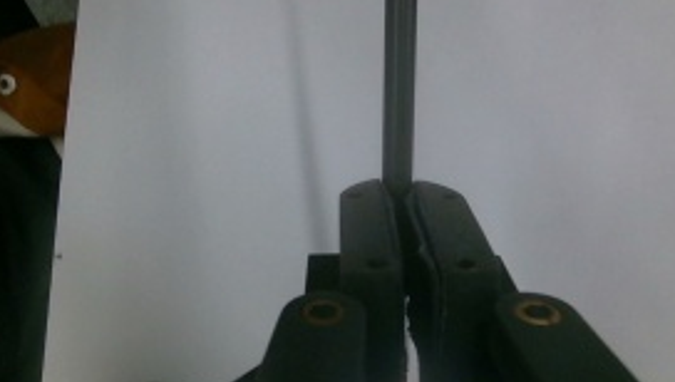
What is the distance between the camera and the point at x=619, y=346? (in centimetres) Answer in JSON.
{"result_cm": 17.7}
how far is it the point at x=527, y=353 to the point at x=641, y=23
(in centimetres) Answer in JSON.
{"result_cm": 20.7}
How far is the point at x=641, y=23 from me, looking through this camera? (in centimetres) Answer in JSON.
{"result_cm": 21.7}
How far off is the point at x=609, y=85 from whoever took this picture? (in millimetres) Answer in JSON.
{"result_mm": 209}
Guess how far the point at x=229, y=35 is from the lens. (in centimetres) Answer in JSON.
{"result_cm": 23.2}
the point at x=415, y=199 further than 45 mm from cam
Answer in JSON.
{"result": true}
